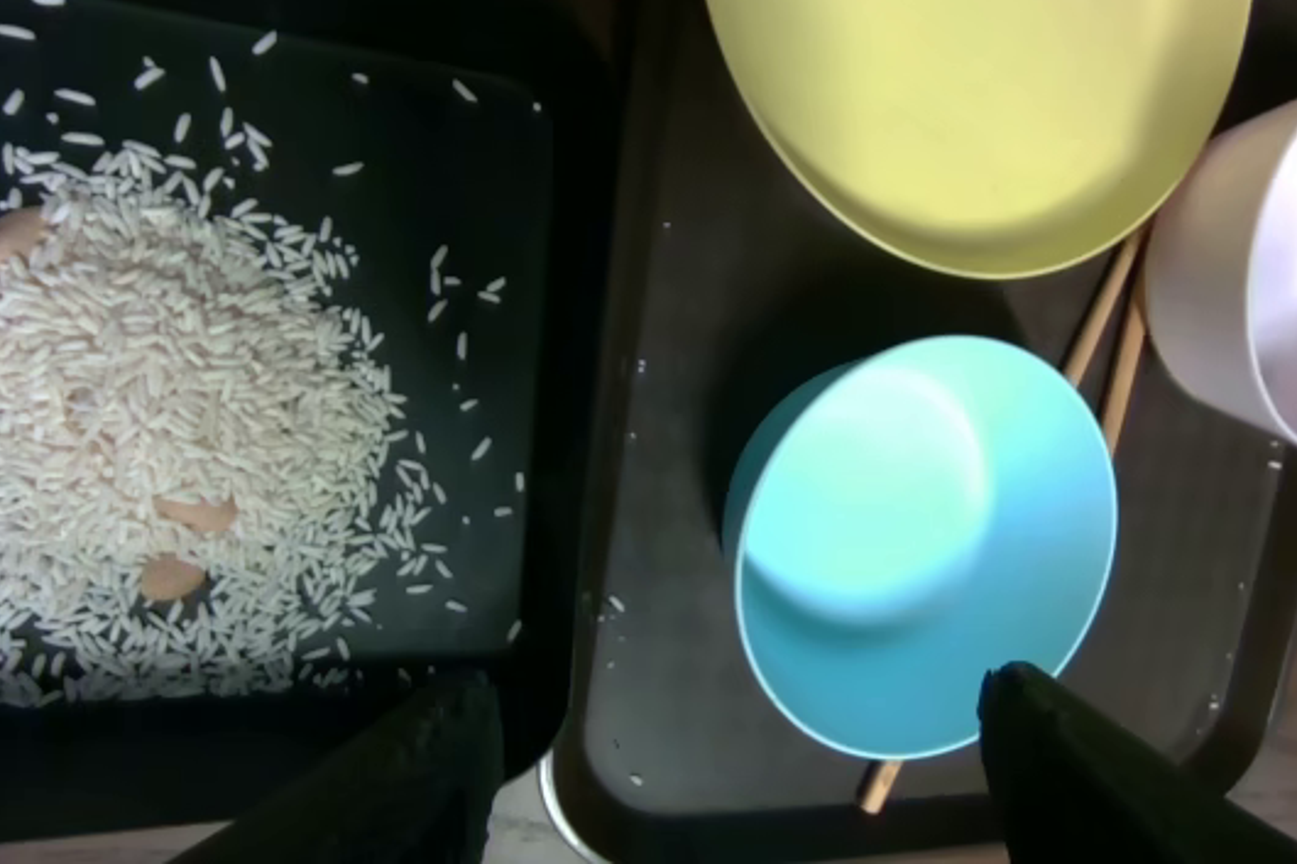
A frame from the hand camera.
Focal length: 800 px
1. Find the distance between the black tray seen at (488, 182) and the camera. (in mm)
206
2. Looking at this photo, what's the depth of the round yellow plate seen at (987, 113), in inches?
9.7
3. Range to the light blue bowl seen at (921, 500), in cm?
25.8
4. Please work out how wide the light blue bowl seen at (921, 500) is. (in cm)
11.4
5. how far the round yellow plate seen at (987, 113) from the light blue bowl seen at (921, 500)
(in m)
0.123
